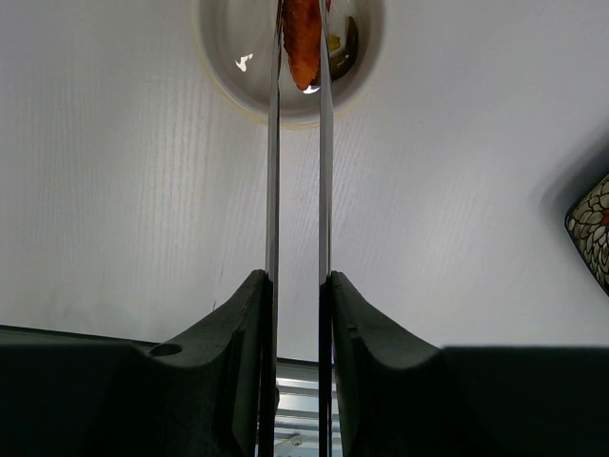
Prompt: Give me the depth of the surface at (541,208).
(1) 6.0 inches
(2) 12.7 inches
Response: 2

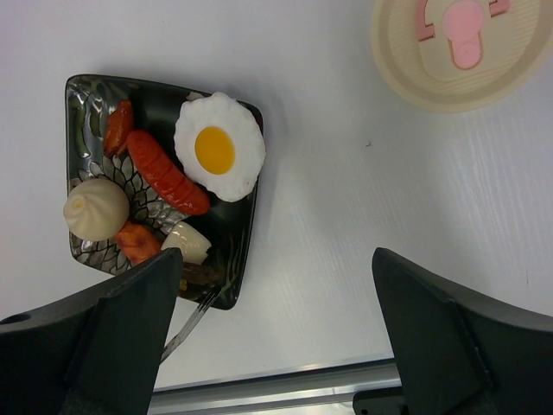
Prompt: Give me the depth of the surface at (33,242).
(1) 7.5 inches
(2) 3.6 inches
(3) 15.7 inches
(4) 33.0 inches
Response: 3

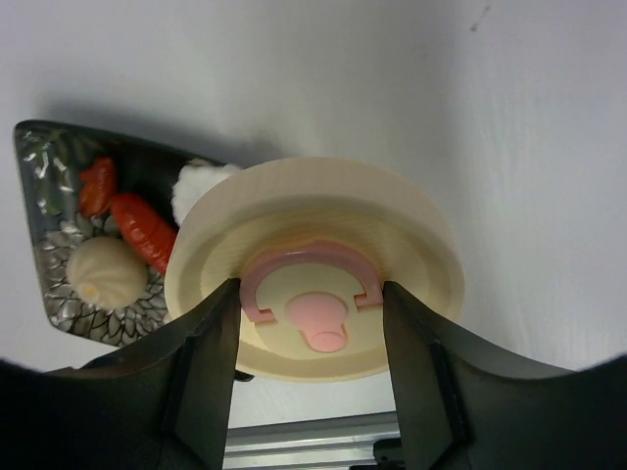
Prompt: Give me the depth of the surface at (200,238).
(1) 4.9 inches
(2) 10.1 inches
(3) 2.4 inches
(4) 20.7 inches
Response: 1

